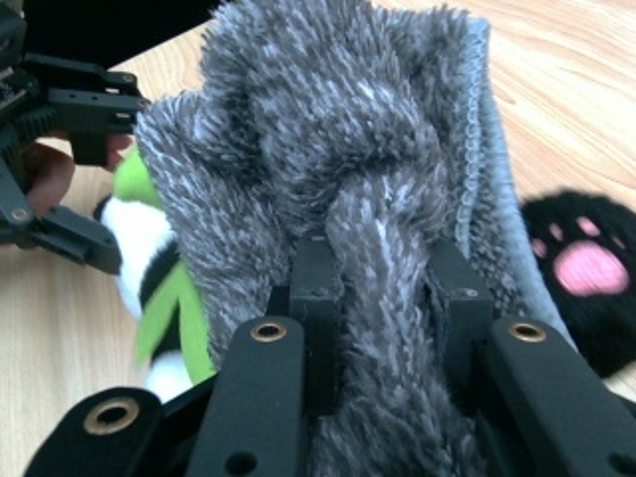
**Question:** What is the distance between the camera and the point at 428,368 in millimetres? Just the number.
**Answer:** 76

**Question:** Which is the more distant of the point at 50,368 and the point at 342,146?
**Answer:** point at 50,368

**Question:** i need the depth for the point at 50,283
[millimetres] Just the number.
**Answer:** 299

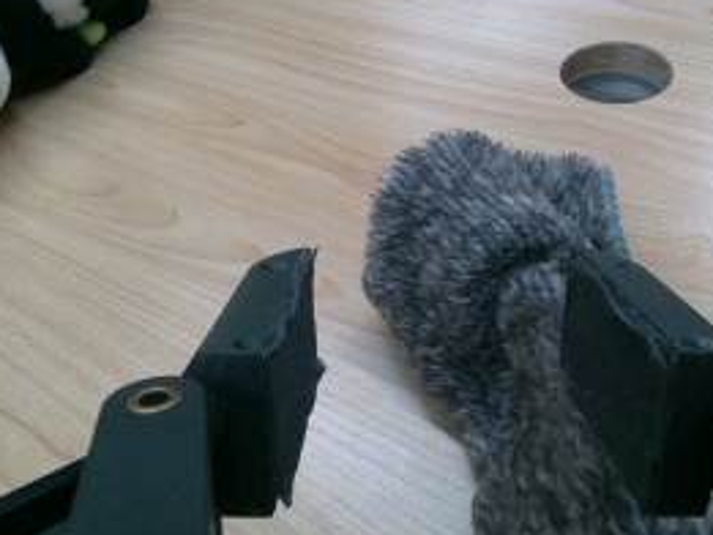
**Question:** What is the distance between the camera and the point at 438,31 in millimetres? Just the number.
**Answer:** 317

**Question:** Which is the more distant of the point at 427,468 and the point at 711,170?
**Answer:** point at 711,170

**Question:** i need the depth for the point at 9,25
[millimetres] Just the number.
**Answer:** 316

